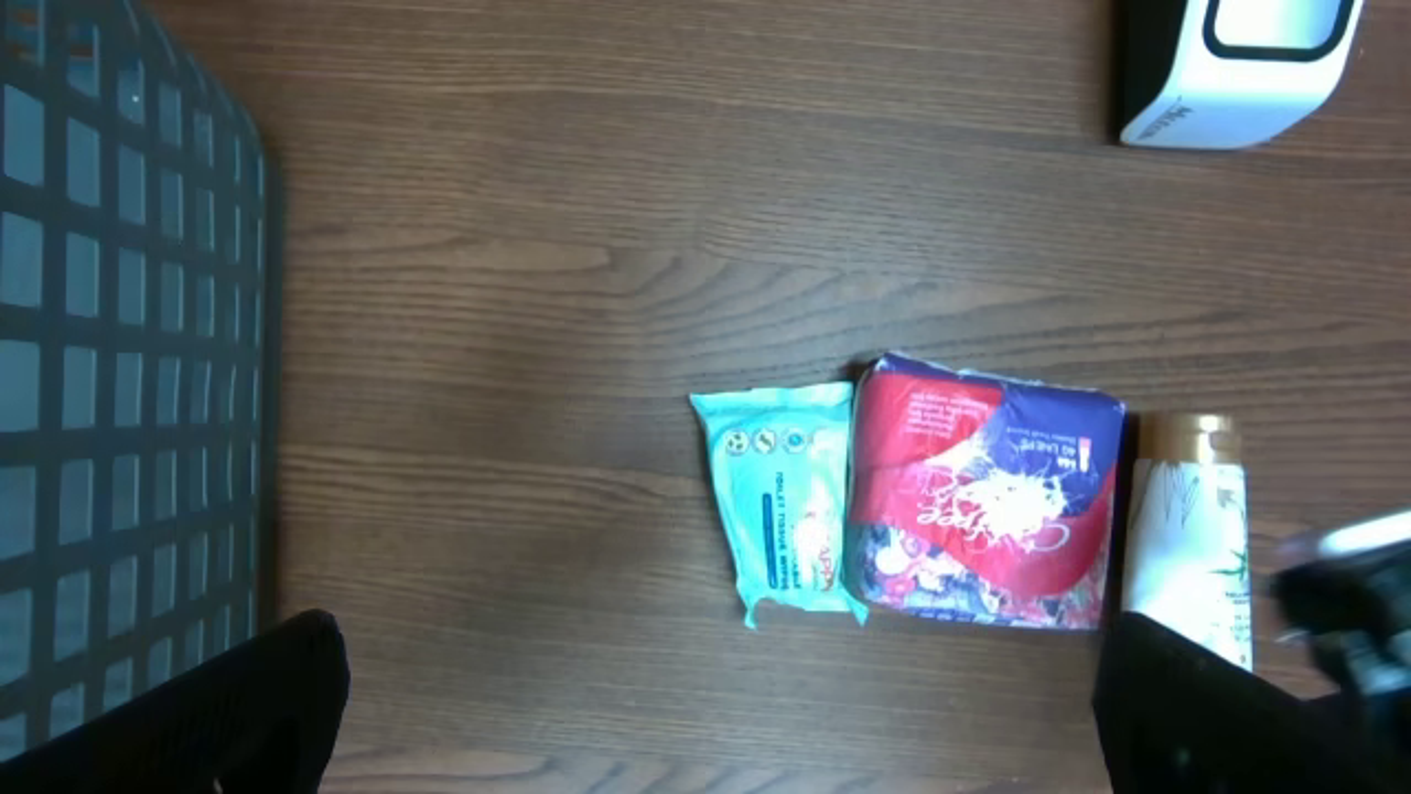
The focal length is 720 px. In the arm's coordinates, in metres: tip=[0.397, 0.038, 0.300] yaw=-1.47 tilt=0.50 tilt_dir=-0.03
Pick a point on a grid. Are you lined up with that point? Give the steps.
Grid: pixel (139, 301)
Where the gripper would land: (670, 480)
Gap right in the picture ≈ -0.195 m
Gap up in the picture ≈ 0.075 m
Picture right, in the arm's axes = (cos(yaw), sin(yaw)) = (cos(-1.47), sin(-1.47)) = (0.101, -0.995)
Picture up, in the arm's axes = (-sin(yaw), cos(yaw)) = (0.995, 0.101)
Move = gap right · picture right + gap up · picture up = -0.195 · (0.101, -0.995) + 0.075 · (0.995, 0.101) = (0.055, 0.202) m
Goal = tip + move = (0.397, 0.038) + (0.055, 0.202) = (0.452, 0.240) m
Length of the move = √(0.055² + 0.202²) = 0.209 m
Lined up (within 0.02 m)? 0.209 ≥ 0.02, so no
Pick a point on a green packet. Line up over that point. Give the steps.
Green packet: pixel (777, 428)
Where the gripper would land: (670, 480)
Gap right in the picture ≈ 0.055 m
Gap up in the picture ≈ 0.030 m
Picture right, in the arm's axes = (cos(yaw), sin(yaw)) = (cos(-1.47), sin(-1.47)) = (0.101, -0.995)
Picture up, in the arm's axes = (-sin(yaw), cos(yaw)) = (0.995, 0.101)
Move = gap right · picture right + gap up · picture up = 0.055 · (0.101, -0.995) + 0.030 · (0.995, 0.101) = (0.035, -0.052) m
Goal = tip + move = (0.397, 0.038) + (0.035, -0.052) = (0.432, -0.014) m
Length of the move = √(0.035² + (-0.052)²) = 0.063 m
Lined up before moving (within 0.02 m)? 0.063 ≥ 0.02, so no
